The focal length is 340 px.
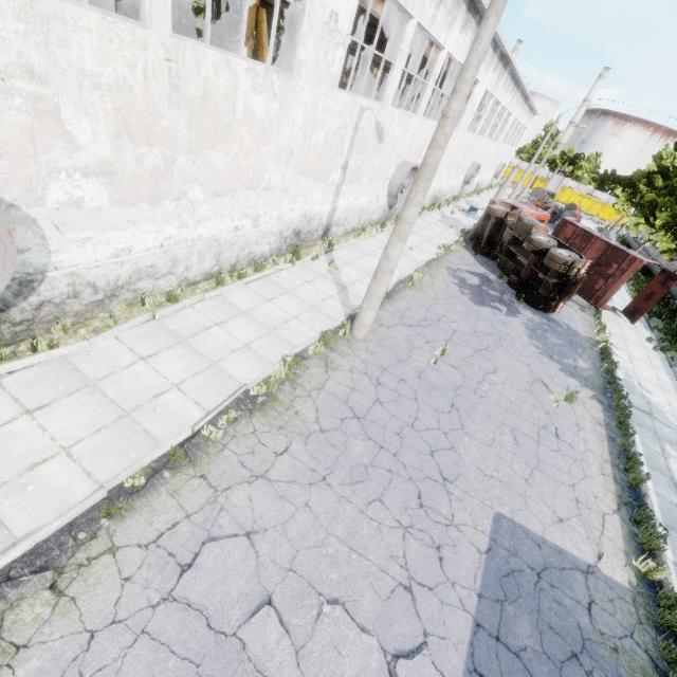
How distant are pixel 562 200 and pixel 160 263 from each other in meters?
73.6

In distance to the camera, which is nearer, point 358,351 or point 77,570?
point 77,570

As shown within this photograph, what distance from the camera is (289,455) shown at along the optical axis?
6.43 metres

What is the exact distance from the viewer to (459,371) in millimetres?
10281

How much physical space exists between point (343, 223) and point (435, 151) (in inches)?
346

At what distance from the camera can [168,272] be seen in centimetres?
867

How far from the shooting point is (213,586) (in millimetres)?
4543

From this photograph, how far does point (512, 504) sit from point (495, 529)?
87 centimetres

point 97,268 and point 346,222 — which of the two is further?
point 346,222

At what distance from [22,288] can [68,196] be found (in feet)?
6.12

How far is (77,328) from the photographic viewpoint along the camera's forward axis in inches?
286

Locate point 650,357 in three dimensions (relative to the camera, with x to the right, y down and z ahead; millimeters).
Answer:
(14660, 871, 15930)

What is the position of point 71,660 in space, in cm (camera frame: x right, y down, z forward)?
(-294, 354, 372)

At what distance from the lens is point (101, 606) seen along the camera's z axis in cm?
411

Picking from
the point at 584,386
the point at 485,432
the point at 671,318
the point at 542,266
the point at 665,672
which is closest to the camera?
the point at 665,672

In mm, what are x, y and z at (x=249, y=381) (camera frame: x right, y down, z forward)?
(-1967, 943, 7449)

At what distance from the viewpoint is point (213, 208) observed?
8781 mm

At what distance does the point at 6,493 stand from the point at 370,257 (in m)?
13.4

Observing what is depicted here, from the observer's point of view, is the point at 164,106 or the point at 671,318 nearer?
the point at 164,106

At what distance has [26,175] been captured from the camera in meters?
5.32

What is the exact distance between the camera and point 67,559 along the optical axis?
435cm

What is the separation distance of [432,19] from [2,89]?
560 inches

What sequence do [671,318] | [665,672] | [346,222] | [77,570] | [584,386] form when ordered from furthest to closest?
[671,318]
[346,222]
[584,386]
[665,672]
[77,570]
